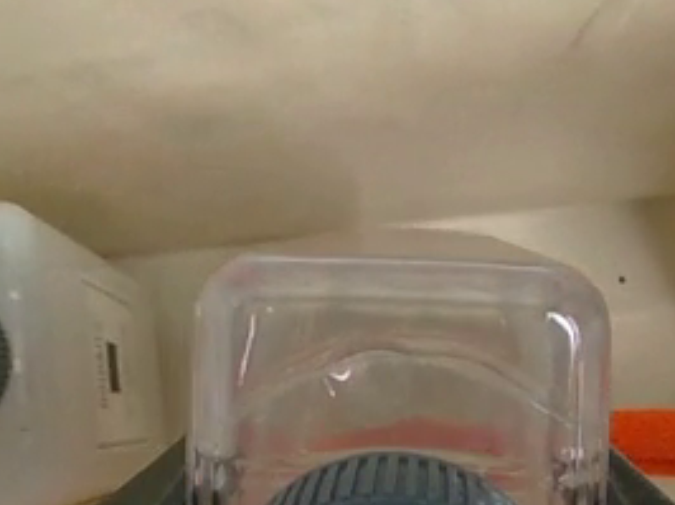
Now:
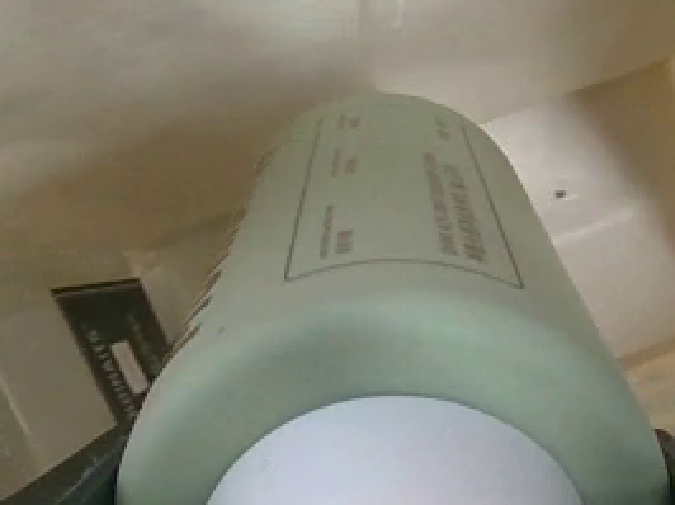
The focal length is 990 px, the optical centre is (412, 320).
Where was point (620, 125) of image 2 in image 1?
out of view
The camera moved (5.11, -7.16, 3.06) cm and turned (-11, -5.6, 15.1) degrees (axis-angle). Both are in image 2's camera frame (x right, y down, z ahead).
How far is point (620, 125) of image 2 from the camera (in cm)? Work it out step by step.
In image 1: out of view, so can't triangulate
Depth by eye ≈ 33.8 cm
